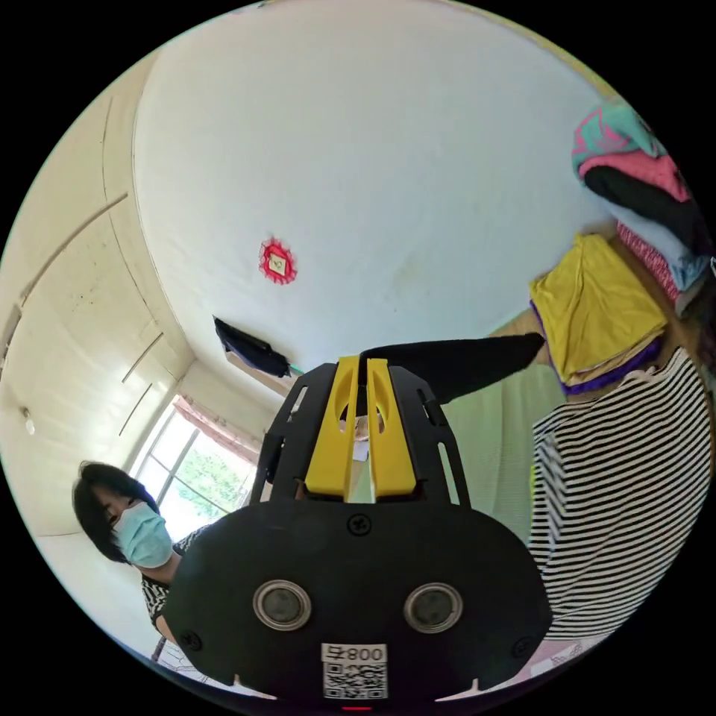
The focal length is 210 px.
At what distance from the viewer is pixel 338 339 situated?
59.66 inches

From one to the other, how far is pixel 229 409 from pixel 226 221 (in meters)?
3.79

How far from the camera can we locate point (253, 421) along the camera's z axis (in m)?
3.84

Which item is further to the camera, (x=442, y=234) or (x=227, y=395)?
(x=227, y=395)

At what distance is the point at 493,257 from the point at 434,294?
0.34 metres

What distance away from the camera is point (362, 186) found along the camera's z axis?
673 mm

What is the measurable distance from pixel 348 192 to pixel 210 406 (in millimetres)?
4473

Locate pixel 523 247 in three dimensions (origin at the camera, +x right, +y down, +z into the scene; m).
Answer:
(0.662, -0.471, 0.620)

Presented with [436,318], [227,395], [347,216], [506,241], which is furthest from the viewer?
[227,395]

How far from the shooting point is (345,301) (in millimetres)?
1214

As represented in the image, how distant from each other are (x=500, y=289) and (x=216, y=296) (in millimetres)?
2134

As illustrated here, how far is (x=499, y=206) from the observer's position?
54.4 centimetres

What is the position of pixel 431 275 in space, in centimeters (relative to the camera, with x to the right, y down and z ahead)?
(33.2, -41.4, 90.0)

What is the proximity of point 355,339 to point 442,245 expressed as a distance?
2.795ft

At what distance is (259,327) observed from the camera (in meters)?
1.75

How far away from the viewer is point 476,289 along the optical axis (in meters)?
0.86

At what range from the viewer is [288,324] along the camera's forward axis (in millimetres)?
1571

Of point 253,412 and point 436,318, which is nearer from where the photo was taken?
point 436,318

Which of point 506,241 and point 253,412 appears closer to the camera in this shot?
point 506,241

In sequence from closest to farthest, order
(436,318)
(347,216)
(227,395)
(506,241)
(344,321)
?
(506,241)
(347,216)
(436,318)
(344,321)
(227,395)

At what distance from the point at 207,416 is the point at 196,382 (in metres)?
0.79

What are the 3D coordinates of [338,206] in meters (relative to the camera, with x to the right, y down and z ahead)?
(-0.096, -0.695, 0.774)

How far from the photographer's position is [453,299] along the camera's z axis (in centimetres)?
95.4
